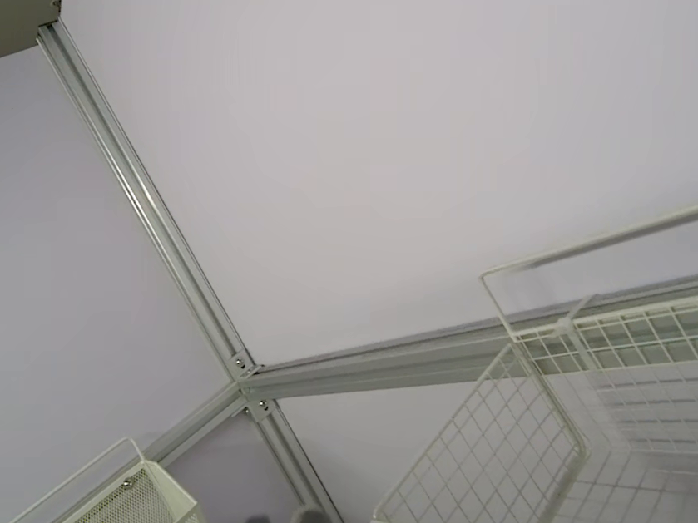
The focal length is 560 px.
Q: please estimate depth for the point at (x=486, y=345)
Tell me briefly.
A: Along the camera's viewing axis, the point at (x=486, y=345) is 15.7 inches out.
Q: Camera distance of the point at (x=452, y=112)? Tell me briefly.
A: The point at (x=452, y=112) lies at roughly 14.1 inches from the camera.
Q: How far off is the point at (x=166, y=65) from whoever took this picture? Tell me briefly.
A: The z-distance from the camera to the point at (x=166, y=65) is 22.7 inches.
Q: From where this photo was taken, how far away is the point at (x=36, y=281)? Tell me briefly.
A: The estimated depth of the point at (x=36, y=281) from the camera is 26.3 inches.
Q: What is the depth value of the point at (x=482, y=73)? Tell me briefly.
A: The camera sees the point at (x=482, y=73) at a depth of 13.1 inches.
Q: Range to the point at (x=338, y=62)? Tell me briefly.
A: The estimated depth of the point at (x=338, y=62) from the camera is 15.9 inches.
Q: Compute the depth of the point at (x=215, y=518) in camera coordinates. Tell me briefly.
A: From the viewpoint of this photo, the point at (x=215, y=518) is 28.8 inches away.
